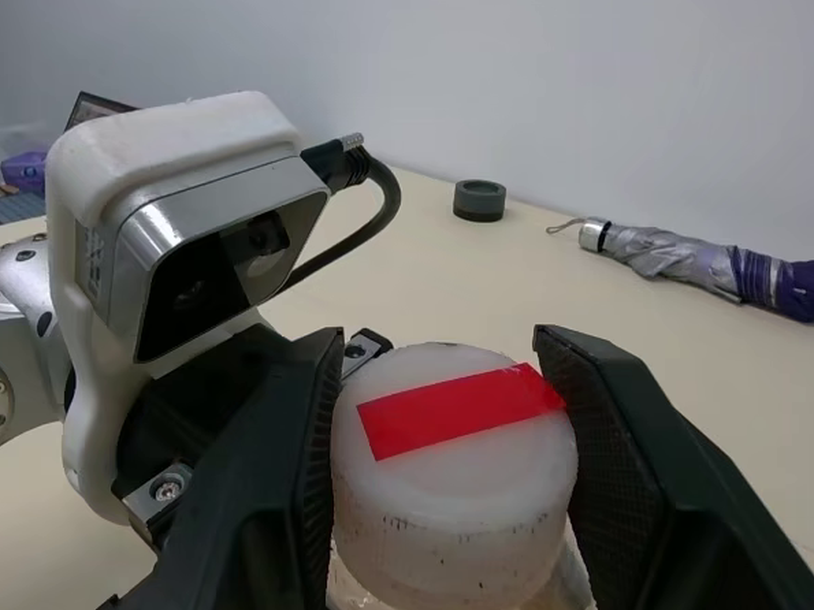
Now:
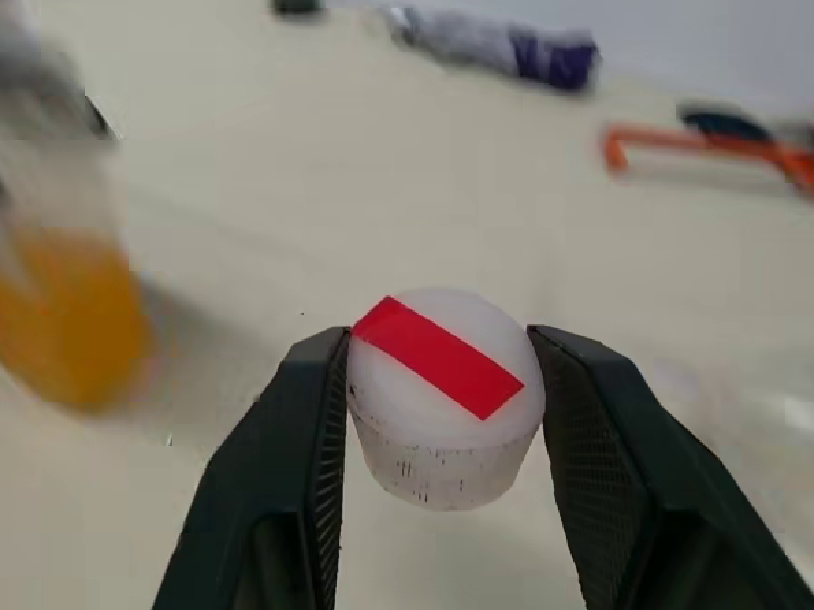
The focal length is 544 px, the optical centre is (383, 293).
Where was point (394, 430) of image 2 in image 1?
moved
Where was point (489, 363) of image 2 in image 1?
moved
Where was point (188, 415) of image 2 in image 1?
out of view
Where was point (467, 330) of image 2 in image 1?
moved
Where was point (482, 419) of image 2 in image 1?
moved
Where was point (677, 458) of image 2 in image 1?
on the gripper
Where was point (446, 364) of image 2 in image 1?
moved
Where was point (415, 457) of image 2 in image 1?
moved
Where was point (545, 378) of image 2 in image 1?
on the gripper
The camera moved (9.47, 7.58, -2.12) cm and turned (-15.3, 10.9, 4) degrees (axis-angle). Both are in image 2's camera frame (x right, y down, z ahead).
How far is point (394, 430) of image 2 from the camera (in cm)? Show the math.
Match in image 1: it moved, so can't triangulate
Depth by eye ~ 8.3 cm
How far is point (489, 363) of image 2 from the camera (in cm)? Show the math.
Match in image 1: it moved, so can't triangulate
Depth by eye ~ 8.5 cm
